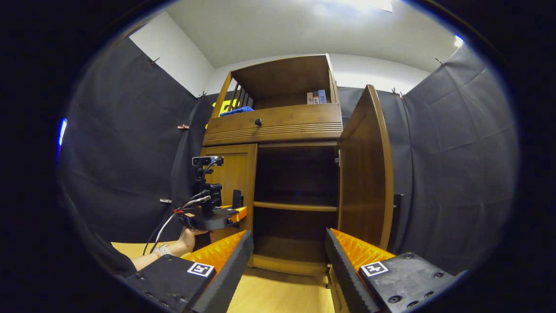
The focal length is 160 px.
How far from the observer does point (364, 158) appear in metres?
0.226

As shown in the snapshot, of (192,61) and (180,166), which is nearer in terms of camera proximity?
(180,166)

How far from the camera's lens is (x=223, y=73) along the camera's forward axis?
210.5 cm

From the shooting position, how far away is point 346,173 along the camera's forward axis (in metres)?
0.350

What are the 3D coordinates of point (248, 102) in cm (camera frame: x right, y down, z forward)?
(-23.3, -47.5, 112.1)

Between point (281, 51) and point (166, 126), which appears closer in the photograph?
point (166, 126)

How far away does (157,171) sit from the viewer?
92.2cm

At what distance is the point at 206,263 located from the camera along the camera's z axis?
0.073 meters

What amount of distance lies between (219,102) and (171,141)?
71.0cm

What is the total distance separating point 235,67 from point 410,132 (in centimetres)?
257.6

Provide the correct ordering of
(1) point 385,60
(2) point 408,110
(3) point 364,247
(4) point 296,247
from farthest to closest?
1. (1) point 385,60
2. (2) point 408,110
3. (4) point 296,247
4. (3) point 364,247

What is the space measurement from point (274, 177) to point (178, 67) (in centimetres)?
204.5

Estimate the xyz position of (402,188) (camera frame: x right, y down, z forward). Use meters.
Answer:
(0.826, 0.241, 0.770)

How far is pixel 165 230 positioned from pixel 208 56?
2.788 m

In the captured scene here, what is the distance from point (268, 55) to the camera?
2077 millimetres

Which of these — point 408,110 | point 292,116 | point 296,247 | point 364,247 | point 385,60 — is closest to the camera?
point 364,247

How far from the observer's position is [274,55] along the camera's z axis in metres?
2.060

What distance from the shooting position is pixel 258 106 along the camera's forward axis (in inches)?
43.37

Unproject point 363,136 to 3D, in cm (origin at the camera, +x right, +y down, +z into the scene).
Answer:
(14.3, -4.0, 23.2)

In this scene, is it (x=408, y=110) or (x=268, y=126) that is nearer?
(x=268, y=126)

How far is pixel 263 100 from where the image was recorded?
3.644 ft

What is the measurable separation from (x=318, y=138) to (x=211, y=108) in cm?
121.7

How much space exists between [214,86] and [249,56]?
83.9 centimetres
